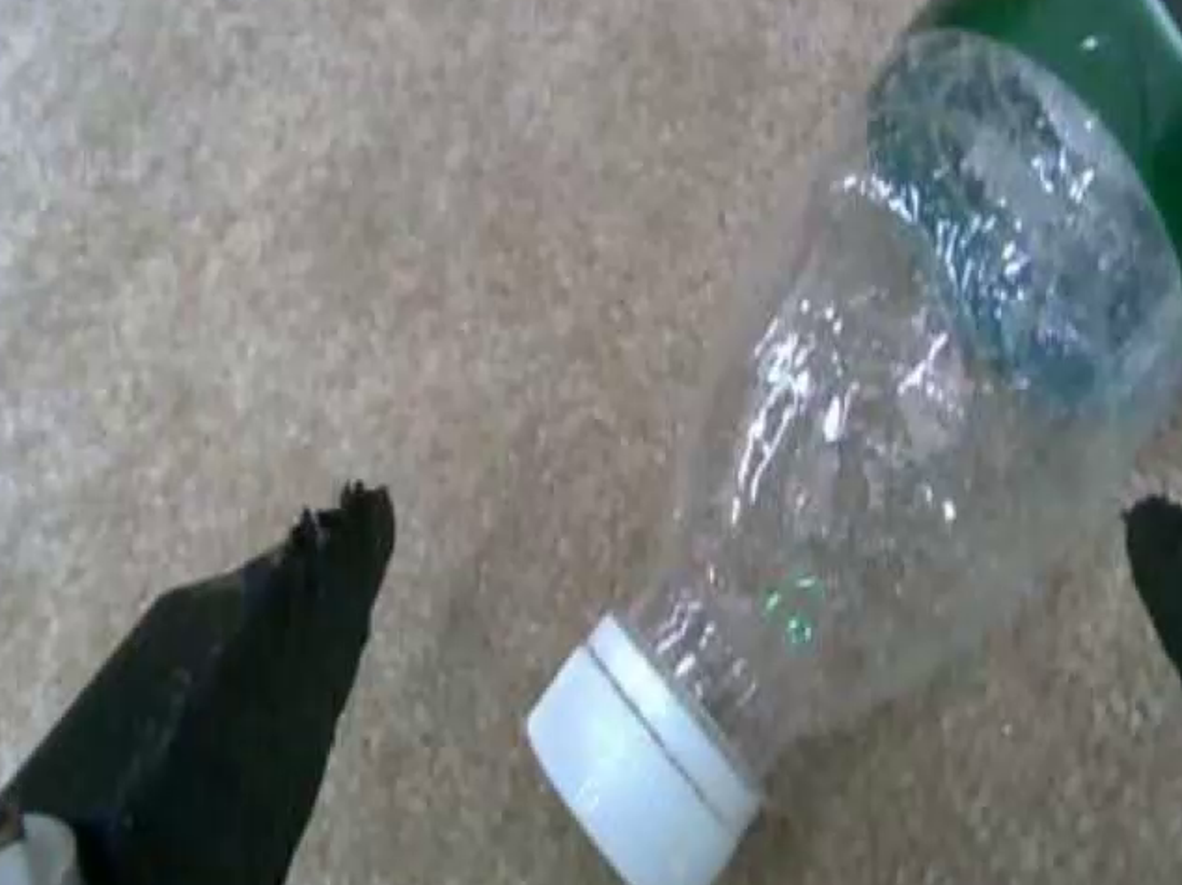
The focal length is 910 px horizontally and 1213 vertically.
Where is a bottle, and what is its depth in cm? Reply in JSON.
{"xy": [1044, 194], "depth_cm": 11.9}
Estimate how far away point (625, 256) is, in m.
0.199
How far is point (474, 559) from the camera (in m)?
0.180
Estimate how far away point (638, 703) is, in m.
0.120
